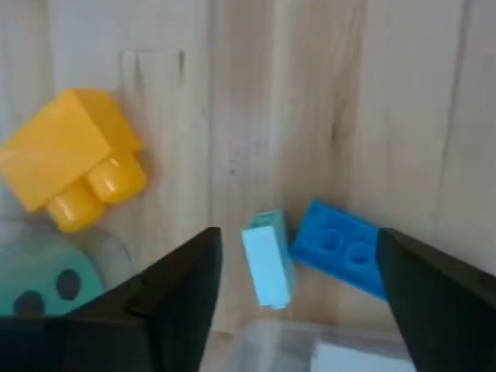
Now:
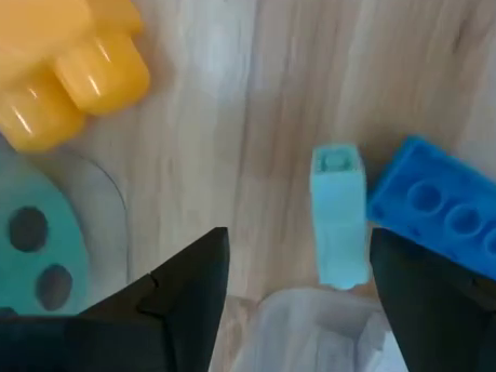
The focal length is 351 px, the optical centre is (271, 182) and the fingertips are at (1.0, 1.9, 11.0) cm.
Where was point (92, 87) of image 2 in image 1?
[109, 188]
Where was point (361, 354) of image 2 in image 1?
[309, 368]
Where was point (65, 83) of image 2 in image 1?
[93, 187]
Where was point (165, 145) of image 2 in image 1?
[159, 220]
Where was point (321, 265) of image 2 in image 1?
[259, 292]
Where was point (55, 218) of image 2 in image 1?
[85, 277]
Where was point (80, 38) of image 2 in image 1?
[102, 160]
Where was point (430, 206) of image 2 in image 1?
[333, 246]
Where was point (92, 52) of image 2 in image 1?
[109, 166]
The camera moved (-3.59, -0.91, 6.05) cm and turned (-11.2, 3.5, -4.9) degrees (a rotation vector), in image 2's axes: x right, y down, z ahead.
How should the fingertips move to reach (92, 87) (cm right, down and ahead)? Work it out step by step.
Match in image 1: (109, 188)
Lens distortion: small
Without the rotation = (109, 188) rotated by (11.2, -3.5, 4.9) degrees = (82, 102)
Parallax in y = 102 - 87 = 15 px
Pixels from centre = 102 - 182 = -80 px
Depth = (focal length * move down - pixels from centre * move ahead) / parallax = (351 * (-0.91) - (-80) * 6.05) / 15 = (-319.41 - (-484)) / 15 = 164.59 / 15 = 11.0 cm
Right of the camera = (x - centre x) * depth / focal length = (92 - 271) * 11.0 / 351 = -5.6 cm
Down from the camera = (y - centre y) * depth / focal length = (87 - 182) * 11.0 / 351 = -3.0 cm
Offset = (right, down, depth) - fingertips = (-5.6, -3.0, 11.0) - (1.0, 1.9, 11.0) = (-6.6, -4.9, 0.0) cm
Between the fingers? no
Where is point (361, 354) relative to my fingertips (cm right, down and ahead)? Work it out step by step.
Match in image 1: (309, 368)
Lens distortion: small
Without the rotation = (309, 368) rotated by (11.2, -3.5, 4.9) degrees = (273, 288)
Parallax in x = 273 - 361 = -88 px
Pixels from centre = 273 - 271 = 2 px
Depth = (focal length * move right - pixels from centre * move ahead) / parallax = (351 * (-3.59) - 2 * 6.05) / (-88) = (-1260.09 - 12.1) / (-88) = -1272.19 / (-88) = 14.5 cm
Right of the camera = (x - centre x) * depth / focal length = (361 - 271) * 14.5 / 351 = 3.7 cm
Down from the camera = (y - centre y) * depth / focal length = (354 - 182) * 14.5 / 351 = 7.1 cm
Offset = (right, down, depth) - fingertips = (3.7, 7.1, 14.5) - (1.0, 1.9, 11.0) = (2.7, 5.2, 3.5) cm
Between the fingers? no
